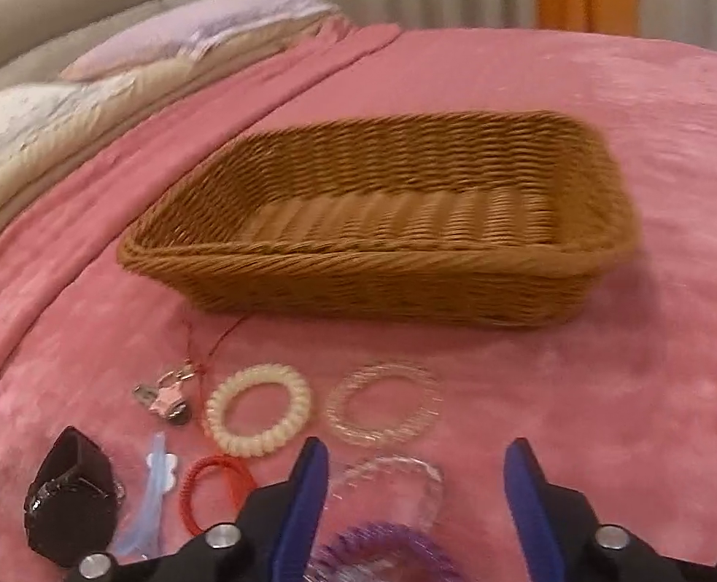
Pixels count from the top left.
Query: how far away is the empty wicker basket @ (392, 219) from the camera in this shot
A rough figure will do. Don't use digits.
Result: Thirty-one centimetres
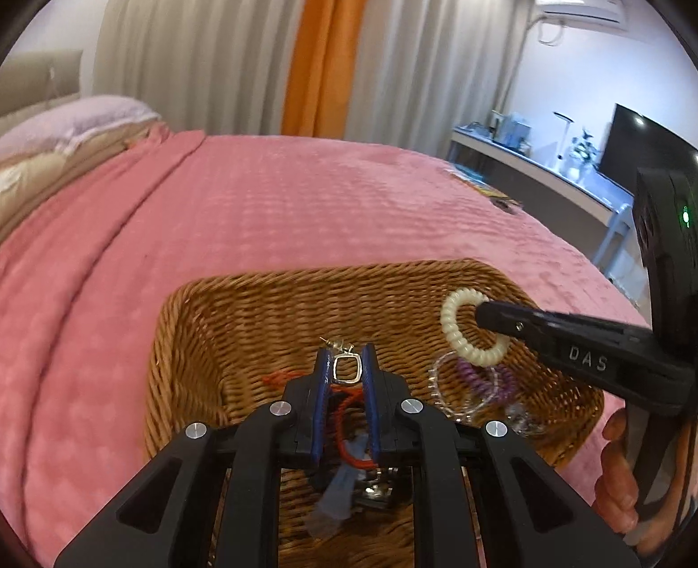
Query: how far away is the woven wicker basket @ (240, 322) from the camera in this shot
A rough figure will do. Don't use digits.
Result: Eighteen centimetres
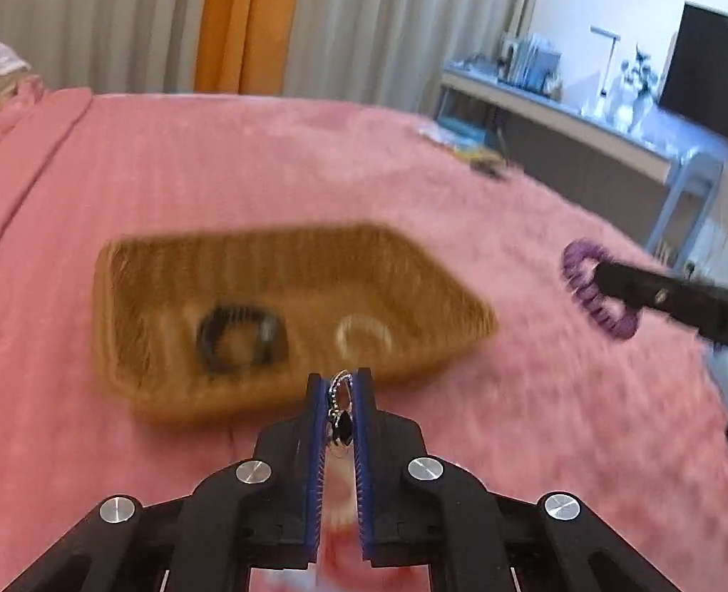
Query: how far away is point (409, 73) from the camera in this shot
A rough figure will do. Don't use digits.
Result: Two hundred six centimetres
